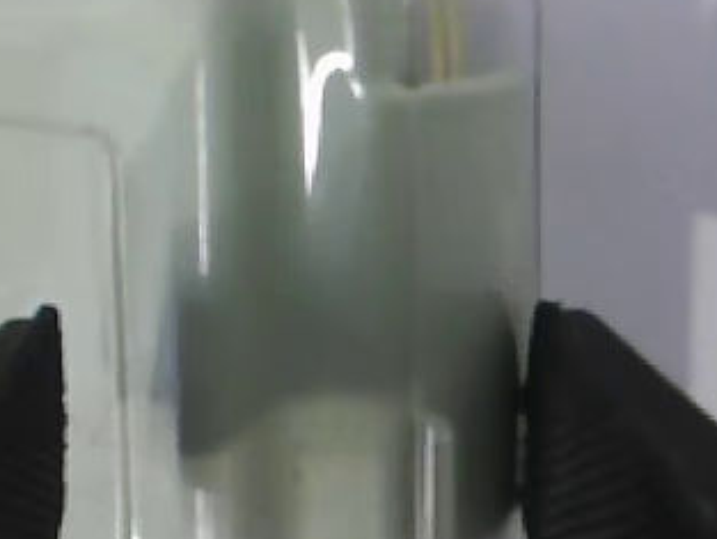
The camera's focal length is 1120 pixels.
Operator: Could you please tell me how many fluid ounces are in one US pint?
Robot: 16 US fluid ounces
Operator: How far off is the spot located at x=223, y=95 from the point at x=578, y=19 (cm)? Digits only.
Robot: 6.6
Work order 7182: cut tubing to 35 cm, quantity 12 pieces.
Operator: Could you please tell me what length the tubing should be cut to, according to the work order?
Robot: The tubing should be cut to 35 cm.
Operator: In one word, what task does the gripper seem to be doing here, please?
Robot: Grasping
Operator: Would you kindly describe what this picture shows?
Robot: A blurry close-up shows a clear, shiny, see-through object between two dark ridged gripper fingers, with pale surfaces behind it.
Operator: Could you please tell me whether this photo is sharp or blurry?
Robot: The photo is rather blurry, with soft edges and little fine detail.
